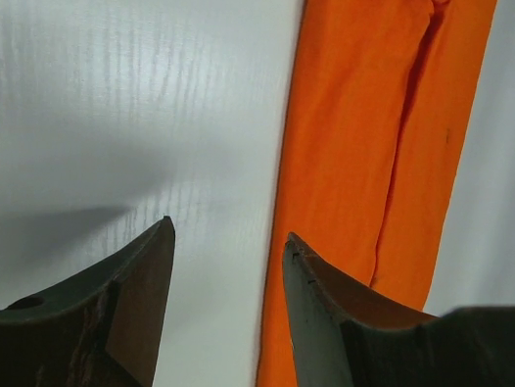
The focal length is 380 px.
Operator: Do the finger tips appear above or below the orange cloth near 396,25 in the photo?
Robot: Below
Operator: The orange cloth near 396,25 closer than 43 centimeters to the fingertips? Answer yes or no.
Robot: Yes
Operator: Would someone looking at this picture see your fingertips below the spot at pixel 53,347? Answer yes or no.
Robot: No
